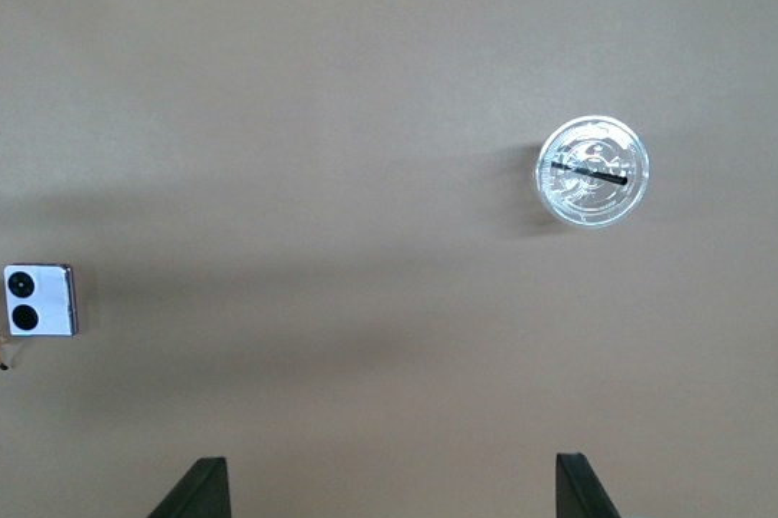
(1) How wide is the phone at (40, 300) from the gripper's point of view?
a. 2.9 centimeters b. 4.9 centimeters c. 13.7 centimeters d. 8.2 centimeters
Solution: d.
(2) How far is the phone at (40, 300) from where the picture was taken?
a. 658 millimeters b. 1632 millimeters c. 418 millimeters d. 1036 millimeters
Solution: a.
